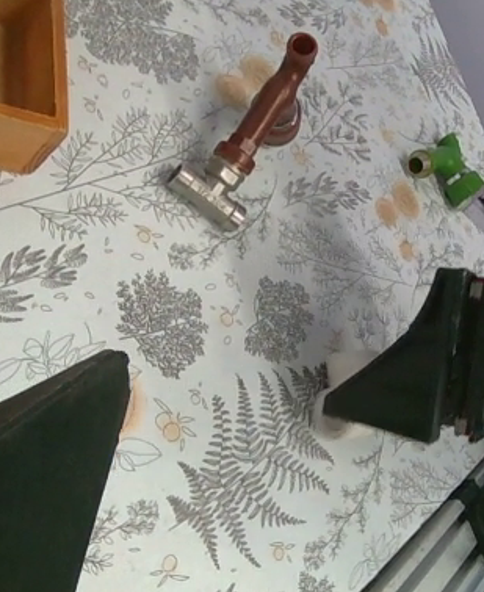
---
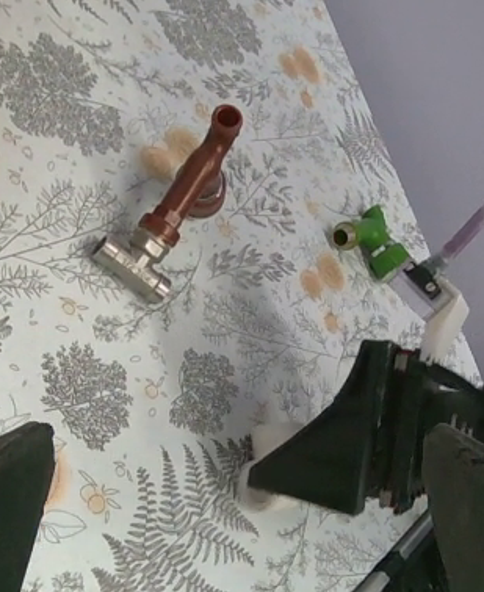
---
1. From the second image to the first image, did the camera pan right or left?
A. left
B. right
A
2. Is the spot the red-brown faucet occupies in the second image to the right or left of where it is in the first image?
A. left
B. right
A
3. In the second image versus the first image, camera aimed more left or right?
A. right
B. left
A
